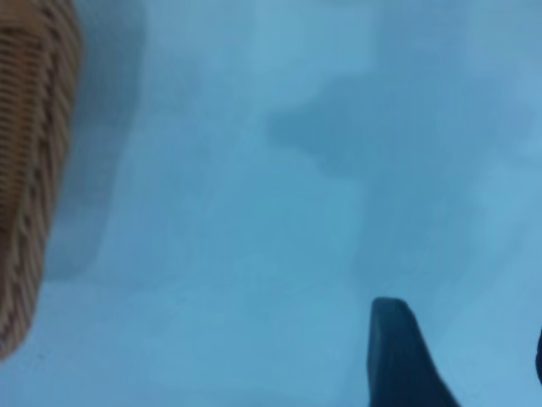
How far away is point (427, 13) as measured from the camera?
0.284 m

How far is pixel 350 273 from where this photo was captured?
0.342 metres

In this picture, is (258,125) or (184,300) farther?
(184,300)

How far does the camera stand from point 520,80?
296mm

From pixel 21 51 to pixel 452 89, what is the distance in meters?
0.242

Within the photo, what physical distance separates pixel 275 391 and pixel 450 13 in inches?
10.74

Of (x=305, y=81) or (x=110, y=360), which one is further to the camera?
(x=110, y=360)

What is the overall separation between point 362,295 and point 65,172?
20.7 cm

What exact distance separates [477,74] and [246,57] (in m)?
0.131

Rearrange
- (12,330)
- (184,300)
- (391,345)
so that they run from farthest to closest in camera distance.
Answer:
1. (184,300)
2. (12,330)
3. (391,345)

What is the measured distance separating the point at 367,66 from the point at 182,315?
20.2 centimetres

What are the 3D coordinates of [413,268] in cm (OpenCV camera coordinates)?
(9.7, 4.0, 34.1)

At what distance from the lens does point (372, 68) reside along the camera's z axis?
0.295 meters

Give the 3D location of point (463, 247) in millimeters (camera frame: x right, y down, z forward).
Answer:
(127, 25, 335)

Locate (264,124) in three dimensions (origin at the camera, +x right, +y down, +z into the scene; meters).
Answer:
(-0.001, -0.050, 0.308)

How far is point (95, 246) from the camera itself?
33.7 centimetres

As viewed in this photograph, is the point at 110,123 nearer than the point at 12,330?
No

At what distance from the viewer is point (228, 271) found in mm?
343

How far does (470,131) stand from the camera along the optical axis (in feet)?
1.010

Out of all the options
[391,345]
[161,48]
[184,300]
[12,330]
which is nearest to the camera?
[391,345]

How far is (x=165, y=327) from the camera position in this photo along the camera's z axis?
0.358 meters

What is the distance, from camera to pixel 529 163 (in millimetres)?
314

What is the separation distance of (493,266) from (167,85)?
237 millimetres
